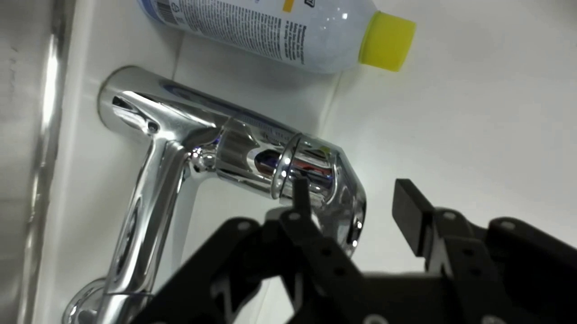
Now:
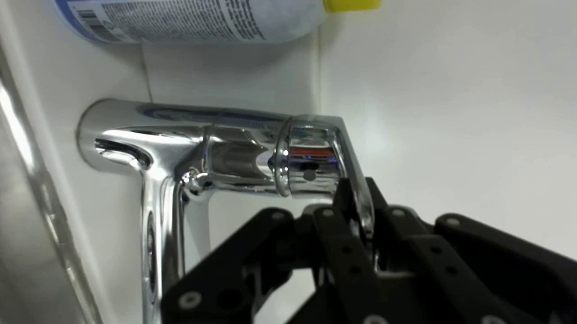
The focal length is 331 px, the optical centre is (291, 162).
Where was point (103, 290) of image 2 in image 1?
[58, 241]
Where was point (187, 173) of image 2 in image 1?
[198, 150]
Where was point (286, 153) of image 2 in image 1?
[288, 161]
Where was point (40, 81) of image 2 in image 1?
[94, 29]
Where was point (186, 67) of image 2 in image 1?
[216, 67]
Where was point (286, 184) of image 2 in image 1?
[277, 187]
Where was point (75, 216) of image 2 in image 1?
[65, 159]
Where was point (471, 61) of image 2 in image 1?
[451, 140]
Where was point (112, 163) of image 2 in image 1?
[124, 123]
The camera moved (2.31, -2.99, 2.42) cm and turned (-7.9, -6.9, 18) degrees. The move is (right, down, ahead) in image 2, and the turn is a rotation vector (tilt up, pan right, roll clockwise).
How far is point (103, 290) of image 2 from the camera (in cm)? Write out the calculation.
Same point in image 1: (58, 241)
Lens distortion: small
With the camera's turn undone = (58, 241) rotated by (7.9, 6.9, -18) degrees = (144, 246)
Shift in y = 246 - 290 = -44 px
Pixels from centre = 246 - 162 = 84 px
Depth = (focal length * move down - pixels from centre * move ahead) / shift = (331 * (-2.99) - 84 * 2.42) / (-44) = (-989.69 - 203.28) / (-44) = -1192.97 / (-44) = 27.1 cm
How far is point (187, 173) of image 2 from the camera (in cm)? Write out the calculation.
Same point in image 1: (198, 150)
Lens distortion: small
With the camera's turn undone = (198, 150) rotated by (7.9, 6.9, -18) degrees = (232, 128)
Shift in x = 232 - 187 = 45 px
Pixels from centre = 232 - 291 = -59 px
Depth = (focal length * move right - pixels from centre * move ahead) / shift = (331 * 2.31 - (-59) * 2.42) / 45 = (764.61 - (-142.78)) / 45 = 907.39 / 45 = 20.2 cm
